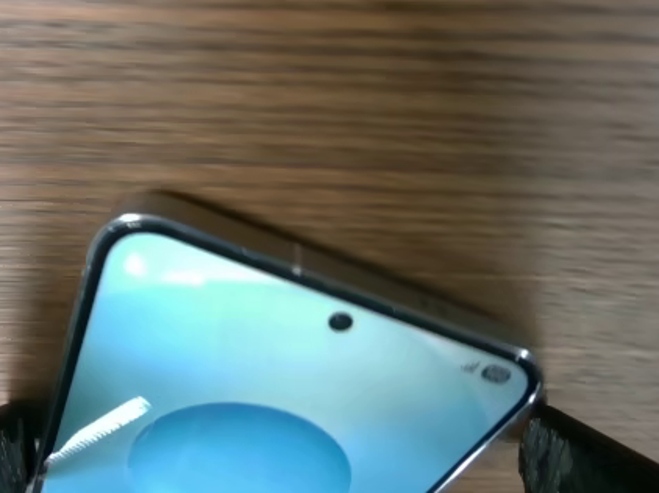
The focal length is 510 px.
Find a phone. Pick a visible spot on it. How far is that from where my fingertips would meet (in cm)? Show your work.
Where the fingertips would meet: pixel (281, 430), depth ~ 9.5 cm
Phone: pixel (288, 392), depth ~ 8.4 cm
Ahead = object depth - fingertip depth = 8.4 - 9.5 = -1.1 cm
Right of the fingertips ~ 0.1 cm
Down from the fingertips ~ -1.0 cm
Total distance = sqrt(ahead**2 + right**2 + down**2) = sqrt((-1.1)**2 + 0.1**2 + (-1.0)**2) = 1.5 cm
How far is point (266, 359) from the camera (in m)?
0.079
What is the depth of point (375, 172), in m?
0.066
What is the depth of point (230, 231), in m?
0.070
